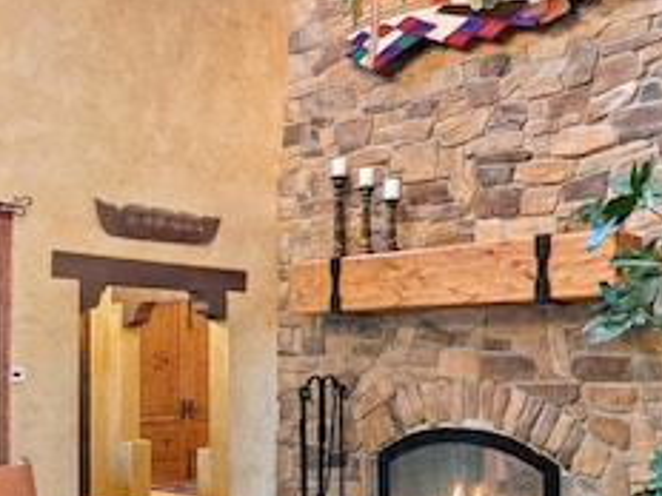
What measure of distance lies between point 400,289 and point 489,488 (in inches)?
42.6

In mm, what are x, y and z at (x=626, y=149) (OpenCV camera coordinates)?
(1263, -407, 4344)

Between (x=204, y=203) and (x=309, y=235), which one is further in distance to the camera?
(x=204, y=203)

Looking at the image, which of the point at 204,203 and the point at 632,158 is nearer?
the point at 632,158

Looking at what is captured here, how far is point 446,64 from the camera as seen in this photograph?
5117 mm

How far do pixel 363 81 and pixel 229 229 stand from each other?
2.48 meters

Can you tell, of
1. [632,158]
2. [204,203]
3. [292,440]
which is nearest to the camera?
[632,158]

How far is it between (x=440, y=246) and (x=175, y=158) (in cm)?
290

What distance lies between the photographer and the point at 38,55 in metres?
6.38

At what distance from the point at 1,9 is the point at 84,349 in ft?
14.4

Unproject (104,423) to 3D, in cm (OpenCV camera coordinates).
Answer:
(-233, 180, 960)

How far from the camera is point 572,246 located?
4197 mm

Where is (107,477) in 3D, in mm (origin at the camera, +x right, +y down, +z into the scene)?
(-2259, 2308, 9373)

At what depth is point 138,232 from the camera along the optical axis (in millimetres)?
6825

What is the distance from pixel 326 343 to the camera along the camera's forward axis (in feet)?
17.7

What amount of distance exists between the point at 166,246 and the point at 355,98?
224cm

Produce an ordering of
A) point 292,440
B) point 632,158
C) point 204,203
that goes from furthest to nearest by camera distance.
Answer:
point 204,203 → point 292,440 → point 632,158

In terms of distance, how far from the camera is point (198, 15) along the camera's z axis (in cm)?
749

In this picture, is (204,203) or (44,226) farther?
(204,203)

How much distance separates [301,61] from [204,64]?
6.24 ft

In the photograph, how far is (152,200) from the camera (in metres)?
6.99

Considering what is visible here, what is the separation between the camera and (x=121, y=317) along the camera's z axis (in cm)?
953

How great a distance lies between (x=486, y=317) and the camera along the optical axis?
15.7ft
